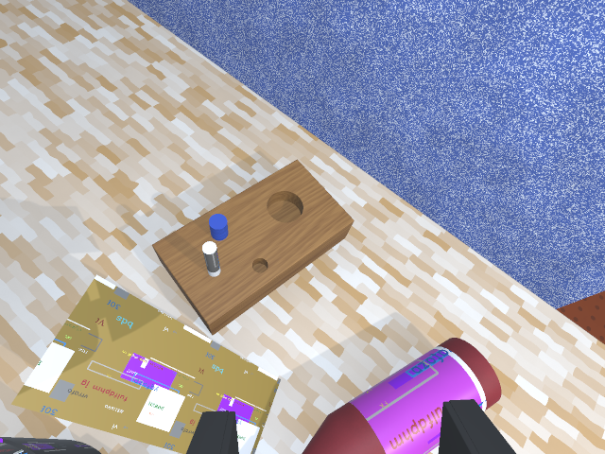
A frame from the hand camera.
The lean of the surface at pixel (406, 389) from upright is 53°.
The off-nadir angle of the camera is 28°.
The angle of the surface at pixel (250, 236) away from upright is 90°.
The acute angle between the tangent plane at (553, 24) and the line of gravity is 0°.
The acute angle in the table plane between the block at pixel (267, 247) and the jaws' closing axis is 37°.
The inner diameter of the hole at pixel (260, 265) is 0.5 inches.
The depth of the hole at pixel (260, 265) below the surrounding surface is 0.5 inches.
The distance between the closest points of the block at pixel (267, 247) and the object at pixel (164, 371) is 0.5 inches.
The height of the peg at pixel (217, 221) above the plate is 0.8 inches.
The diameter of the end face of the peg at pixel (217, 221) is 0.5 inches.
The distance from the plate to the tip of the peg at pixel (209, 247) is 1.7 inches.
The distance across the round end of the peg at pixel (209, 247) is 0.4 inches.
